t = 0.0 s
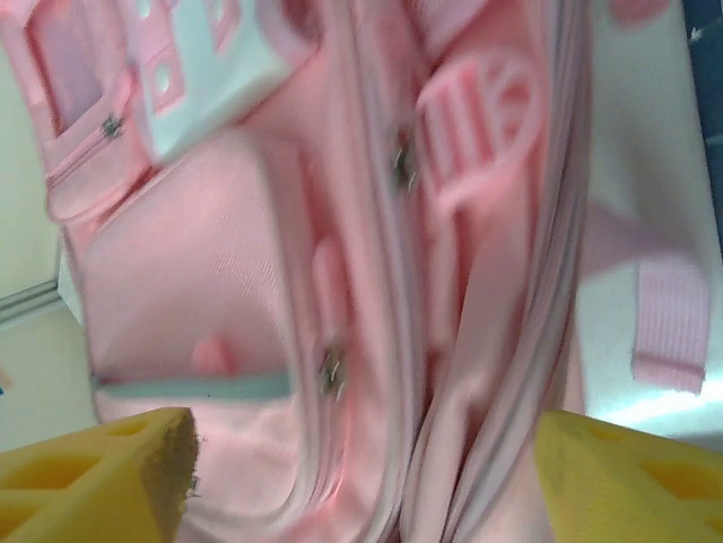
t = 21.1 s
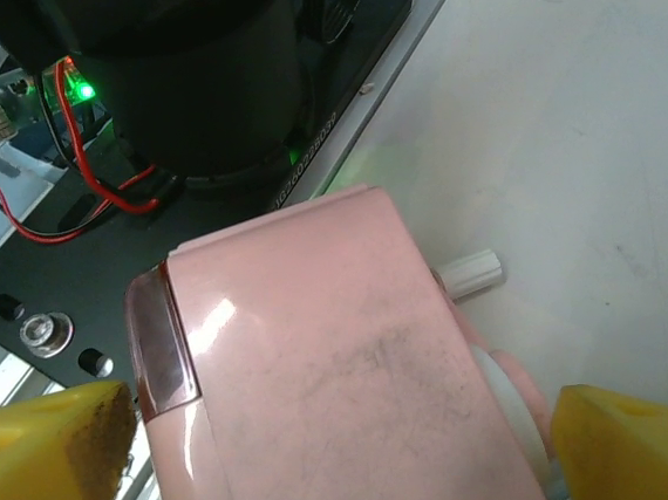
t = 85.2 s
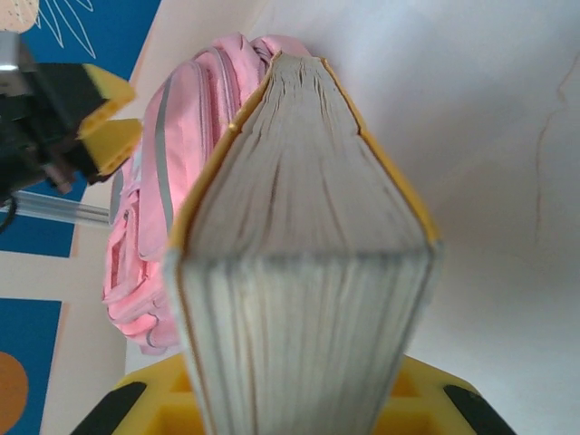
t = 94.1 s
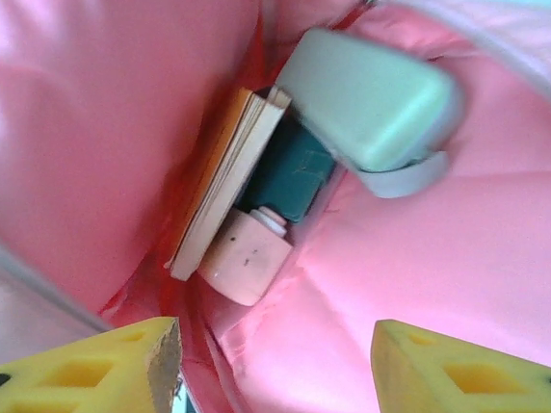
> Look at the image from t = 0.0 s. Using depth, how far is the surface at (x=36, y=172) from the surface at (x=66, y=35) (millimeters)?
370 millimeters
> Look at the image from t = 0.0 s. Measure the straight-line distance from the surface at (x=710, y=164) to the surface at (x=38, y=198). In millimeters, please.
706 millimeters
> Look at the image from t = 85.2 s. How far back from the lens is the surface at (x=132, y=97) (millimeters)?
301 millimeters
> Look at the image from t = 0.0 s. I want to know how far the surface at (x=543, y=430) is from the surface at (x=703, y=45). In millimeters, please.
148 millimeters
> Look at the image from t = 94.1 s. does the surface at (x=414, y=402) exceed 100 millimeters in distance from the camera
no
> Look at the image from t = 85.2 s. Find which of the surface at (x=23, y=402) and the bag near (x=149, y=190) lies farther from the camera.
the surface at (x=23, y=402)
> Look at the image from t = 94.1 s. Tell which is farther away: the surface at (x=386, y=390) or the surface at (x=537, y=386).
the surface at (x=386, y=390)
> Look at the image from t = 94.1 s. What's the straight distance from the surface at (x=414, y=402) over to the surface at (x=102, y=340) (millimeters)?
62 millimeters
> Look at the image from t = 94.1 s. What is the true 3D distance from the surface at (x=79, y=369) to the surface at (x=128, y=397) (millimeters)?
15 millimeters
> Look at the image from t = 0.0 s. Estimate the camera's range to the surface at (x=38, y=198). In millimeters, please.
589 millimeters
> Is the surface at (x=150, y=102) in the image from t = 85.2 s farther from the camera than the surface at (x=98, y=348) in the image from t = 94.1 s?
yes
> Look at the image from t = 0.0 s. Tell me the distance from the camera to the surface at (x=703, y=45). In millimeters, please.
150 millimeters
